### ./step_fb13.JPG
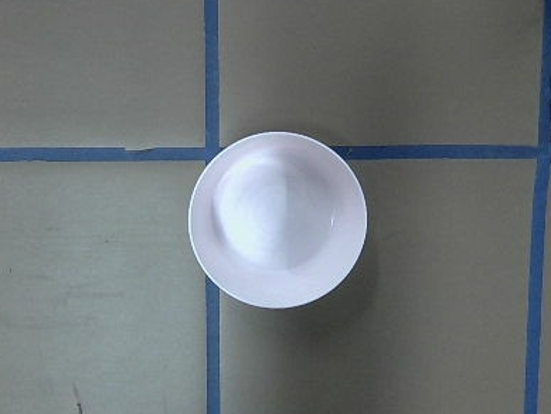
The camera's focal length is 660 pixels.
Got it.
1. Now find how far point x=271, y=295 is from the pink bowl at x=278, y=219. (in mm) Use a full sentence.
The Euclidean distance from the pink bowl at x=278, y=219 to point x=271, y=295 measures 57mm.
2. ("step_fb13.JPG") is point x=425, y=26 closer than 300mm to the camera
No.
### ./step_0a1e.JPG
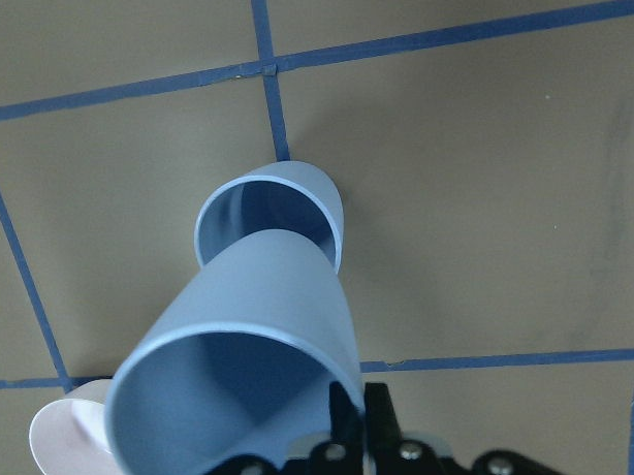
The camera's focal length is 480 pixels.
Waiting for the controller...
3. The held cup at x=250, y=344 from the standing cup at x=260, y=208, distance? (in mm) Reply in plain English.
Straight-line distance, the held cup at x=250, y=344 to the standing cup at x=260, y=208: 141mm.
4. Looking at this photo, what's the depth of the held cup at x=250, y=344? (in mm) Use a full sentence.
The image puts the held cup at x=250, y=344 at a depth of 224mm.
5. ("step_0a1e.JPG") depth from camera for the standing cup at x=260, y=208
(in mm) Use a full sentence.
Measured from the camera, the standing cup at x=260, y=208 is 346mm away.
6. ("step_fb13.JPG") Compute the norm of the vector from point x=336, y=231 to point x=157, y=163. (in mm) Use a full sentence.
Measured in 3D, the distance from point x=336, y=231 to point x=157, y=163 is 137mm.
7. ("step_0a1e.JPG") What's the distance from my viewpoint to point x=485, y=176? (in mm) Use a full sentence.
Relative to the camera, point x=485, y=176 sits at a depth of 328mm.
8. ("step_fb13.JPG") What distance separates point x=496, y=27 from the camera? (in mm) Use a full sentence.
Point x=496, y=27 has a depth from the camera of 466mm.
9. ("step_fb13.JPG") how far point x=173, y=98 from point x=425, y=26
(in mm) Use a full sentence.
The estimated distance from point x=425, y=26 to point x=173, y=98 is 184mm.
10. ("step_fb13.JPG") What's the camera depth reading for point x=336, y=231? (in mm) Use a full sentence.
The depth of point x=336, y=231 is 464mm.
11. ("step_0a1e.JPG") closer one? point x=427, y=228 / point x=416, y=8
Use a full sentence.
Of point x=427, y=228 and point x=416, y=8, the shallower in depth is point x=416, y=8.
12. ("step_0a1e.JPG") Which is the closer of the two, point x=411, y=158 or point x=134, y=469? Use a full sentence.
Of point x=411, y=158 and point x=134, y=469, the lower depth value goes to point x=134, y=469.
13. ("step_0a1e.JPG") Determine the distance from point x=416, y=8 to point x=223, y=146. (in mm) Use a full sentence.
Point x=416, y=8 and point x=223, y=146 are 160mm apart.
